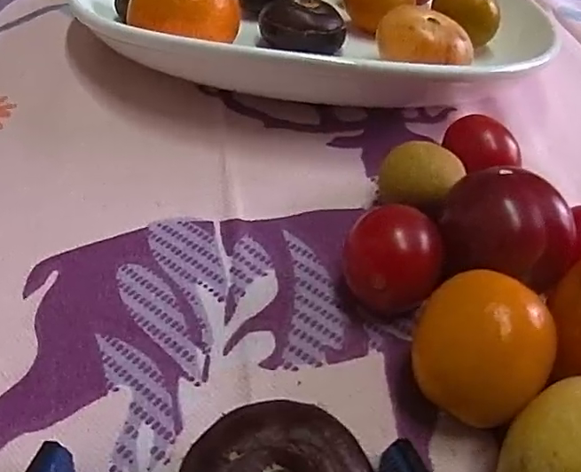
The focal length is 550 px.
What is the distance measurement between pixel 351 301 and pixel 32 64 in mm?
201

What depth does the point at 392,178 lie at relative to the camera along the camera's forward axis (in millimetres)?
169

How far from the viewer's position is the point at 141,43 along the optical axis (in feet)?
0.62

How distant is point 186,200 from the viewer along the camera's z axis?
179 mm

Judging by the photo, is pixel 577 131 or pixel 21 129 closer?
pixel 21 129

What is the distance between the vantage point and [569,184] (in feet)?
0.68

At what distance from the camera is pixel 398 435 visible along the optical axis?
4.96 inches

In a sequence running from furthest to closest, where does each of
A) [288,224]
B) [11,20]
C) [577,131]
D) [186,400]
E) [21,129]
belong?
[11,20]
[577,131]
[21,129]
[288,224]
[186,400]

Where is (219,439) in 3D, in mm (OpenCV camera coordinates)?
(-13, 39, 100)

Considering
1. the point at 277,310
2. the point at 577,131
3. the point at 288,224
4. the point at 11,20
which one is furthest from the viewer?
the point at 11,20

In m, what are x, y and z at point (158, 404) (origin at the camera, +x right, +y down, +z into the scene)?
(-0.032, 0.041, 0.126)

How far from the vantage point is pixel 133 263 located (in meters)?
0.16

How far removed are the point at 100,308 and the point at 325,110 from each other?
4.98 inches

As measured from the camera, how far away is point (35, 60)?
0.25 meters

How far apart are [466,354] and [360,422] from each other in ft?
0.11

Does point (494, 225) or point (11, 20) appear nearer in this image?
point (494, 225)

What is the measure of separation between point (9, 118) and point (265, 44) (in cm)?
12.2

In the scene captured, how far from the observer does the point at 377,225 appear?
0.466 ft

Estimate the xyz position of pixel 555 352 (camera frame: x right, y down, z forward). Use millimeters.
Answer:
(65, 26, 119)

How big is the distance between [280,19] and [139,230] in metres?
0.12

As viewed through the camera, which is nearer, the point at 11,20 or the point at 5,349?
the point at 5,349

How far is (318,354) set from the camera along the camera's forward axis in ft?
0.46

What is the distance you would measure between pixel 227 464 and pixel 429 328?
0.06 meters
